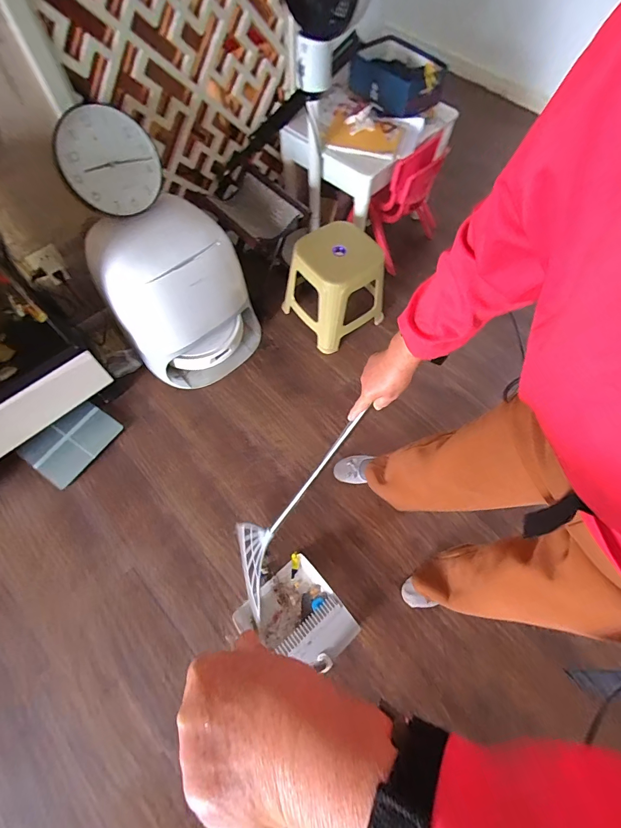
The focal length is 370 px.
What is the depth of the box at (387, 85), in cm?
118.3
